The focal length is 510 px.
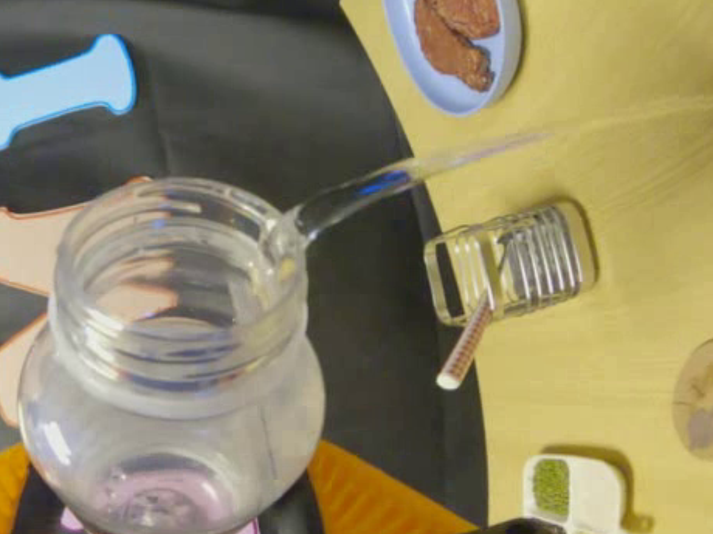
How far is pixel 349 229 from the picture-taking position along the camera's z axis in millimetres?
719

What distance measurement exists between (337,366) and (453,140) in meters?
0.365

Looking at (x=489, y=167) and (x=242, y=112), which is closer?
(x=489, y=167)

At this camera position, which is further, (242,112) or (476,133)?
(242,112)

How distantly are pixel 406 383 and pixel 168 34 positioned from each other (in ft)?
2.396

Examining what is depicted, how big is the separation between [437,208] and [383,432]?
1.136 ft

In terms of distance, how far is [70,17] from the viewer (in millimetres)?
709

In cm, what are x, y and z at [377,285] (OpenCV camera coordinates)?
(3.0, 2.9, 71.1)

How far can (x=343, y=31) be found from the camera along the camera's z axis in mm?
756

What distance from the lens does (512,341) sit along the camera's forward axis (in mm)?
497

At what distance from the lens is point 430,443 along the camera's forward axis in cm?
68.2

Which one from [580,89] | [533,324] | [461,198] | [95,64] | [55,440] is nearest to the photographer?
[55,440]

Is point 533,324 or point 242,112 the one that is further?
point 242,112

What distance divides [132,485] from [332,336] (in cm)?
60.7

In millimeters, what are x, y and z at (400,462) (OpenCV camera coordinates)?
(82, 308, 671)

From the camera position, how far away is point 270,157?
2.366 feet

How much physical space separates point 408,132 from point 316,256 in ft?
0.751

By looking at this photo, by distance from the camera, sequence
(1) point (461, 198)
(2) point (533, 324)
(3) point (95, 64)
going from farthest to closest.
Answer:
(3) point (95, 64) > (1) point (461, 198) > (2) point (533, 324)

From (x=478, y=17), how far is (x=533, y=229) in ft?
0.649

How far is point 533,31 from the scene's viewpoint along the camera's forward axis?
331mm

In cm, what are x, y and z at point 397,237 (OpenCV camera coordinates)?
(6.0, -4.6, 72.7)

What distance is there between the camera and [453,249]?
1.216 feet

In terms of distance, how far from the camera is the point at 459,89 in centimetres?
44.3
